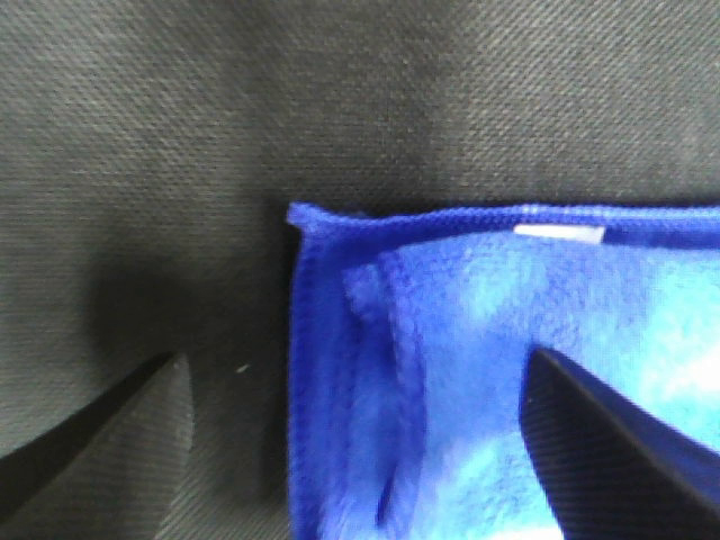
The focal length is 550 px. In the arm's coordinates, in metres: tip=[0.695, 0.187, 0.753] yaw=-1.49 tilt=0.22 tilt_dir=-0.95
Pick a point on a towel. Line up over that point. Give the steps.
Towel: at (423, 312)
Going straight down, the gripper lands at: (344, 358)
Offset right in the picture ~ 0.018 m
Offset up in the picture ~ 0.014 m
Picture right, in the arm's axes = (cos(yaw), sin(yaw)) = (cos(-1.49), sin(-1.49)) = (0.081, -0.997)
Picture up, in the arm's axes = (-sin(yaw), cos(yaw)) = (0.997, 0.081)
Move = offset right * picture right + offset up * picture up = 0.018 * (0.081, -0.997) + 0.014 * (0.997, 0.081) = (0.015, -0.017) m
Goal = tip + move = (0.695, 0.187) + (0.015, -0.017) = (0.710, 0.170) m
Distance to move = sqrt(0.015**2 + (-0.017)**2) = 0.023 m
Lined up before the move (within 0.02 m)? 0.023 >= 0.02, so no
